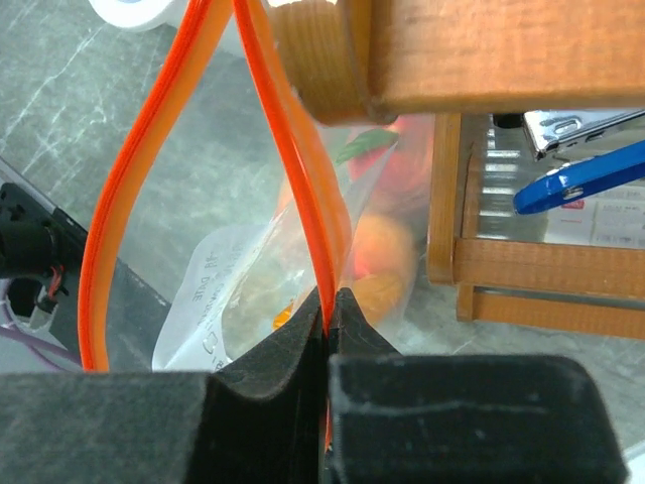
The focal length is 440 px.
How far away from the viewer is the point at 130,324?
1.551ft

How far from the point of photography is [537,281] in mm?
174

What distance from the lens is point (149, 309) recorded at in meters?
0.465

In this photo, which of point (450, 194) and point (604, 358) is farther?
point (604, 358)

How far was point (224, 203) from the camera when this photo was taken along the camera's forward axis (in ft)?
1.398

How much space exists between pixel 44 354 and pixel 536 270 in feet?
1.814

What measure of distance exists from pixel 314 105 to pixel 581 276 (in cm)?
15.0

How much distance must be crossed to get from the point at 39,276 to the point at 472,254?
0.495 meters

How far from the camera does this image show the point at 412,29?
62mm

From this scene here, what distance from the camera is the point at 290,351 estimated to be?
0.089 m

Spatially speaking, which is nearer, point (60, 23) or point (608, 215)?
point (608, 215)

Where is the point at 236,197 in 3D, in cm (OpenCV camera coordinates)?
(-8.1, -4.3, 42.1)

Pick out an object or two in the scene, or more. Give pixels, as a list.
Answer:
- zipper (116, 182)

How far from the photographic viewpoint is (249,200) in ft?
1.362

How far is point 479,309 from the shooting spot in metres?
0.308

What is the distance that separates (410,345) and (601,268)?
20.7 cm

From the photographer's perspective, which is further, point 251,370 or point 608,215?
point 608,215

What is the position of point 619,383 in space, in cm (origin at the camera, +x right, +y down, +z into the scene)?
(21.0, 10.1, 29.5)
